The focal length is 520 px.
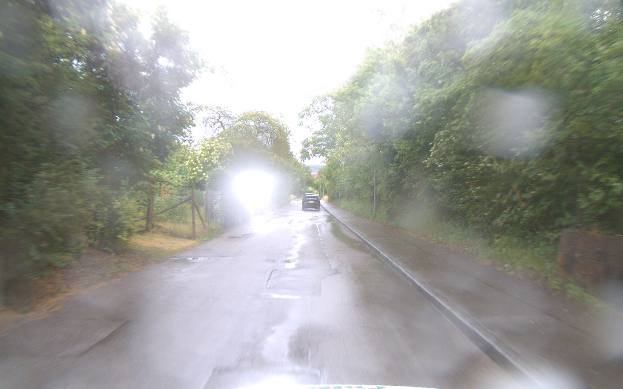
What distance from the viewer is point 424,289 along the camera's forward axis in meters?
8.23

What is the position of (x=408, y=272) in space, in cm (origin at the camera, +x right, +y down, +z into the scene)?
(164, 140, 944)

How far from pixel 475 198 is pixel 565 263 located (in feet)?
15.6

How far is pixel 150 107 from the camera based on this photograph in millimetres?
11273

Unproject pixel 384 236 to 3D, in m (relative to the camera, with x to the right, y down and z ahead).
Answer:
(2.08, 1.34, 16.22)

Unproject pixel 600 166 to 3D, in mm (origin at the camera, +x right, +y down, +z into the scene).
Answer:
(3572, -299, 6595)

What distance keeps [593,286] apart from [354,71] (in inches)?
628

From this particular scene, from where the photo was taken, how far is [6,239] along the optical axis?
6.64 metres

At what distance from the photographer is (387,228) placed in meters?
20.1

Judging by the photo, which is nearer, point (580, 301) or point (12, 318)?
point (12, 318)

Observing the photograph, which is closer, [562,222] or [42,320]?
[42,320]

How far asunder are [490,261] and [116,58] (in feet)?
25.3

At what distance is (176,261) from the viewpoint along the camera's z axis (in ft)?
37.7

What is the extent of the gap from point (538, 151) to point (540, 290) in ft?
7.47

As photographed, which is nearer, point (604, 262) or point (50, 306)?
point (604, 262)

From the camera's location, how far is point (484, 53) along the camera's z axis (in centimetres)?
598

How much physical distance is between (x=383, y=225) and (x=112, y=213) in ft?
44.3

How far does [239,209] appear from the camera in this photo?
25234mm

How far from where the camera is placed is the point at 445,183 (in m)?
12.8

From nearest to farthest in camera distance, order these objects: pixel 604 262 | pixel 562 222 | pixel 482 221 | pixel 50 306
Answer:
1. pixel 604 262
2. pixel 50 306
3. pixel 562 222
4. pixel 482 221

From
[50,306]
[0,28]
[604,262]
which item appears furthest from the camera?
[50,306]

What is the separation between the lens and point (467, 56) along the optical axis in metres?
6.16

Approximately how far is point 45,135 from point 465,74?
7.54m
